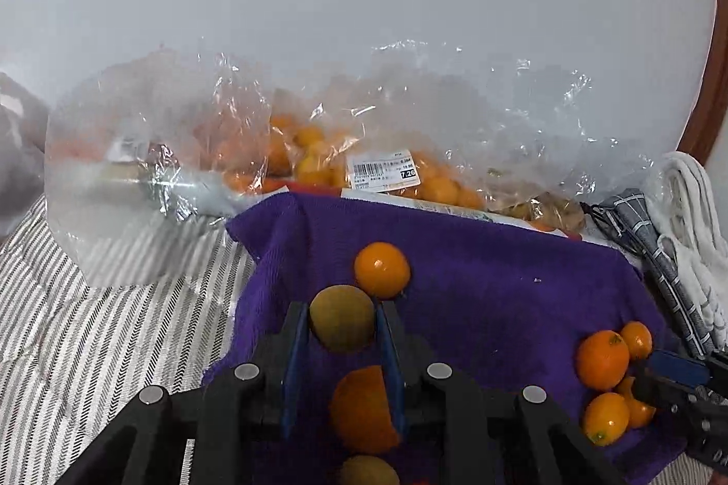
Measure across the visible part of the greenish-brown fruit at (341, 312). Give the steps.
True span ≈ 2.6 cm
Opposite edges: (338, 285), (347, 352)
Span in the image = √((347 − 338)² + (352 − 285)²) = 68 px
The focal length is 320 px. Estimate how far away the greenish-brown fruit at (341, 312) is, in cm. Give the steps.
Distance = focal length × true span ÷ span in the image = 320 × 2.6 ÷ 68 = 12.2 cm
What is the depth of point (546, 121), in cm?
26.9
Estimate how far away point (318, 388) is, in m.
0.133
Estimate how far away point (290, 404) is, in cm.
7.5
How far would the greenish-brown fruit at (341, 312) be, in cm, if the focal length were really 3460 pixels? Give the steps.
Distance = focal length × true span ÷ span in the image = 3460 × 2.6 ÷ 68 = 132.3 cm
